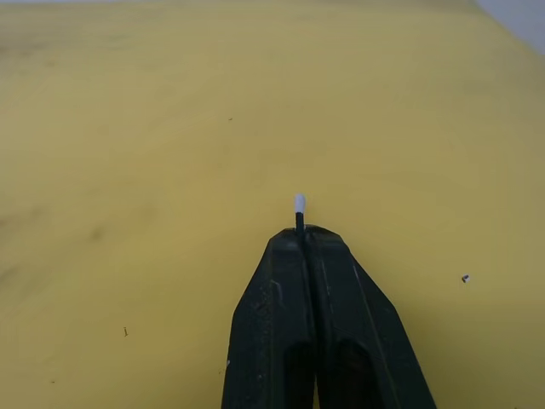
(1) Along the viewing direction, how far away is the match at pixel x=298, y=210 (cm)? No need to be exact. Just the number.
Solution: 11
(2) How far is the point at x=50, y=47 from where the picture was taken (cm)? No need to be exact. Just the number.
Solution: 22
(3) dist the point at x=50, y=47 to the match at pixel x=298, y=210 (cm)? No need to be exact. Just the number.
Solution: 22
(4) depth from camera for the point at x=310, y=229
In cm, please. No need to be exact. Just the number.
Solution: 9
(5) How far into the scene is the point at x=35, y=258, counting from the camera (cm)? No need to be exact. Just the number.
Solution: 11
